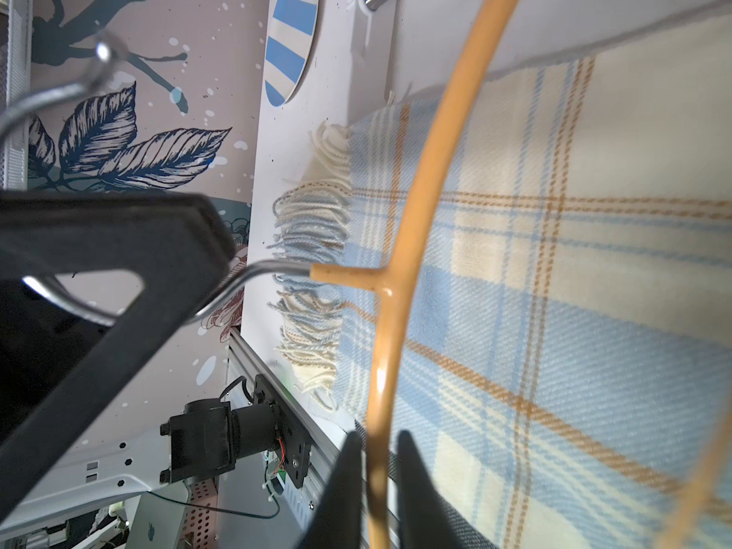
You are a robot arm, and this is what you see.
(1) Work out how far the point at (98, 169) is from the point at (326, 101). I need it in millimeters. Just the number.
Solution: 445
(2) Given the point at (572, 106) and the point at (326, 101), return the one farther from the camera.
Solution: point at (326, 101)
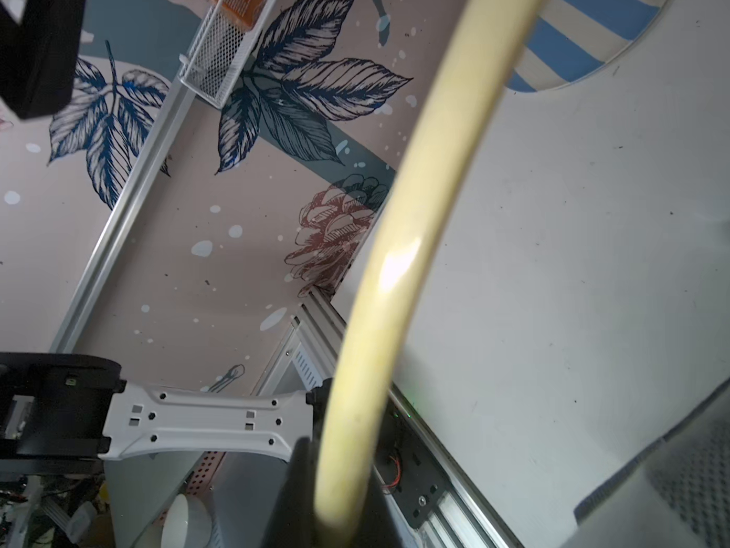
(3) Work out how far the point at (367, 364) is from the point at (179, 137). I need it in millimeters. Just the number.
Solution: 546
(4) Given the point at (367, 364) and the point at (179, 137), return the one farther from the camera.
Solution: point at (179, 137)
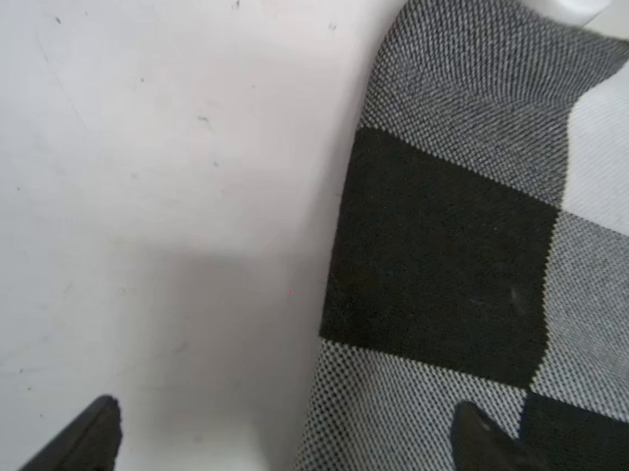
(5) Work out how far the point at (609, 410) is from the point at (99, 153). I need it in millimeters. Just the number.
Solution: 213
